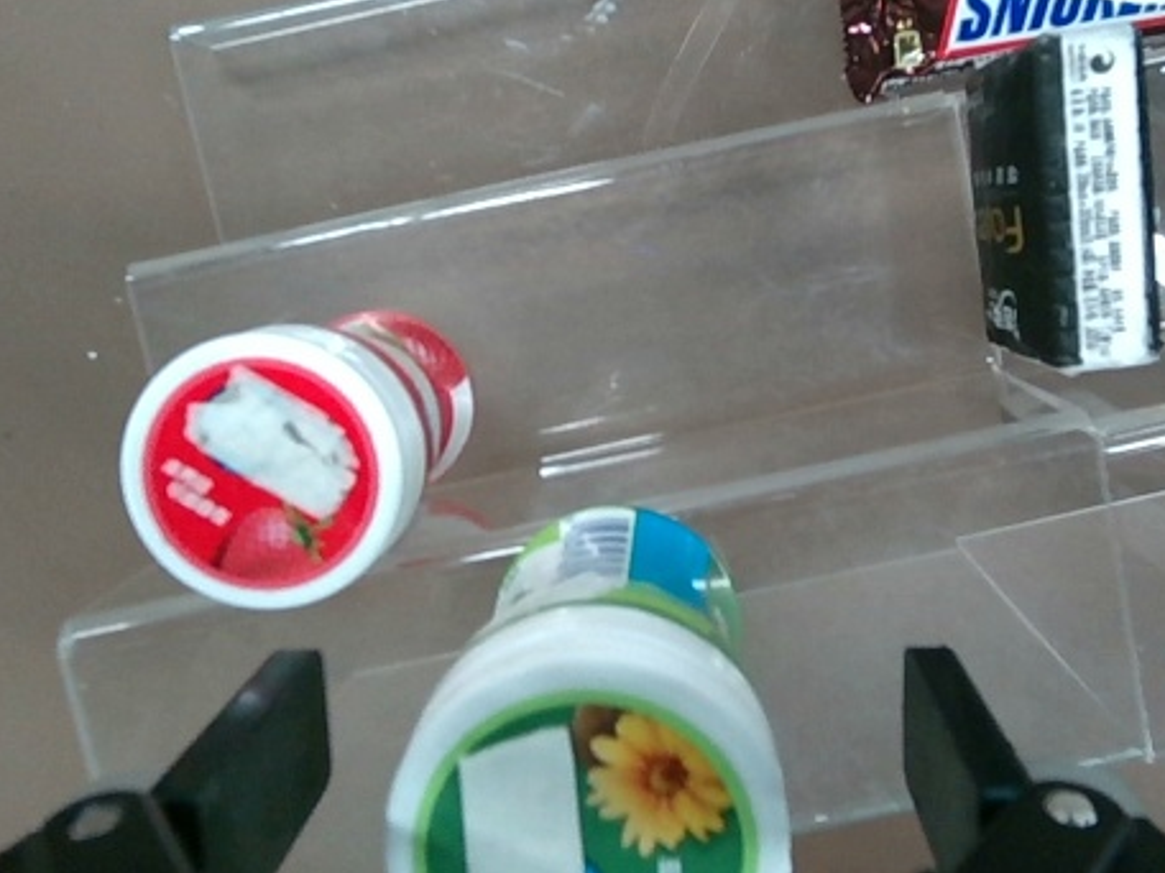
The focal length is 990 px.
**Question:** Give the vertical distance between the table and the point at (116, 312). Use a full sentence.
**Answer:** Relative to the table, the height of the point at (116, 312) is 0.000 metres.

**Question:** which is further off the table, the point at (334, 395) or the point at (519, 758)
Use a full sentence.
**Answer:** Of the point at (334, 395) and the point at (519, 758), the point at (519, 758) is higher.

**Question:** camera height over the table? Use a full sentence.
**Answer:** The lens's height over the table is 0.358 metres.

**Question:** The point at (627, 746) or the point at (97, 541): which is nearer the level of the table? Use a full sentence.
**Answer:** Of the point at (627, 746) and the point at (97, 541), the point at (97, 541) is lower.

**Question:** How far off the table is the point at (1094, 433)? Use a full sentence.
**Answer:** Measured up from the table, the point at (1094, 433) is at 0.147 metres.

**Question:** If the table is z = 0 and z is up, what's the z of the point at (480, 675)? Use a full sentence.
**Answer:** Measured up from the table, the point at (480, 675) is at 0.229 metres.

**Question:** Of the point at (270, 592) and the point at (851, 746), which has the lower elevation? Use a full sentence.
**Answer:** Of the point at (270, 592) and the point at (851, 746), the point at (851, 746) is lower.

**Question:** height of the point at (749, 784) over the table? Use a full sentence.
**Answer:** The point at (749, 784) is 0.234 metres above the table.

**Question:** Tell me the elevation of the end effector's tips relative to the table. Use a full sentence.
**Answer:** The tool tip's height over the table is 0.207 metres.

